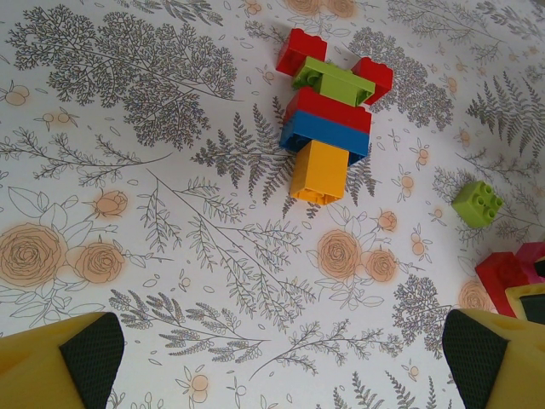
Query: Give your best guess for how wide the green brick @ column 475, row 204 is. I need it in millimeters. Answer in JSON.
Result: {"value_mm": 38}
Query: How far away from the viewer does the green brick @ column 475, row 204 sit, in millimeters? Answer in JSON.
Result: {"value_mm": 299}
